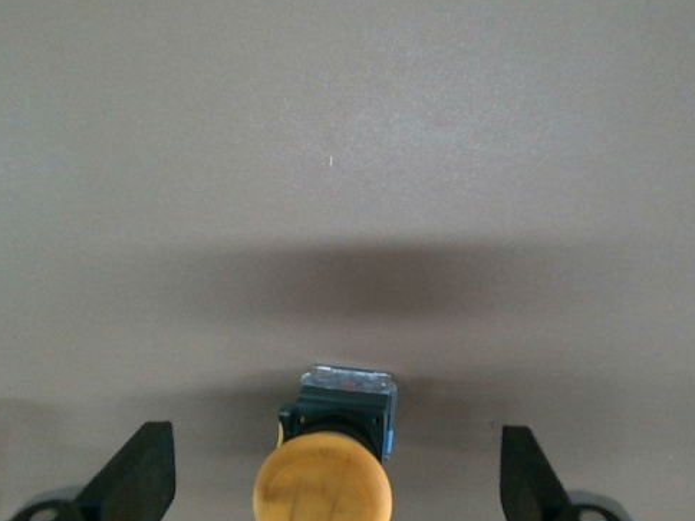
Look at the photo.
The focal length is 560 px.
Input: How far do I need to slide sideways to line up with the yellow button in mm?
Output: 5 mm to the left
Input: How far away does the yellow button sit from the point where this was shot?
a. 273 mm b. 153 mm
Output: b
